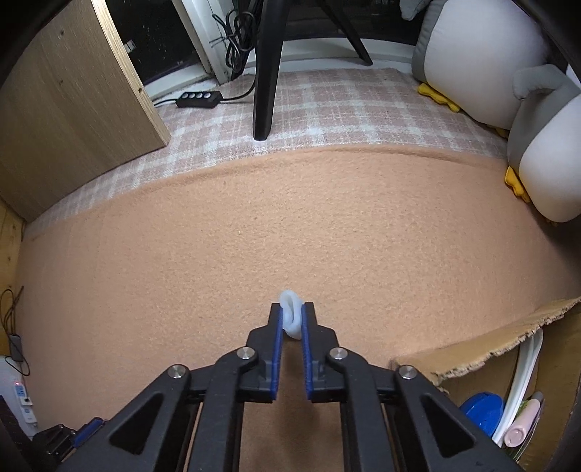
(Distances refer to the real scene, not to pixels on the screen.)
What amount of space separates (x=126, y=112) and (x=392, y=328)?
0.304 meters

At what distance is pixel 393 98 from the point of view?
0.592ft

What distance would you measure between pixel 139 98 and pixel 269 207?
0.178 metres

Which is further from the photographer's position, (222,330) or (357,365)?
(222,330)

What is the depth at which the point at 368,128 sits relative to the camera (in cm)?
17.1

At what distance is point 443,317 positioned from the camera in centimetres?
12.1

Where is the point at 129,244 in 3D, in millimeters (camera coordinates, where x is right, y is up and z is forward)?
(-154, 6, 171)

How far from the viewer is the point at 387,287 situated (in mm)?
133

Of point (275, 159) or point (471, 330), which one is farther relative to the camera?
point (275, 159)

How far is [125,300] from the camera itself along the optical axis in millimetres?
157

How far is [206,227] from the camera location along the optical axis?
162 millimetres

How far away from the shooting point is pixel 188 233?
6.43 inches

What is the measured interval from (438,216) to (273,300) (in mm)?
135

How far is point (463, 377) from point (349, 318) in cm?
10.0

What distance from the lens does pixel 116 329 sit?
5.94 inches

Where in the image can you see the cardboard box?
[483,347]

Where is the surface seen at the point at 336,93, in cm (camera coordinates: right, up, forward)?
(4.7, 16.6, 19.0)

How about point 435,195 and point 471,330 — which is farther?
point 435,195
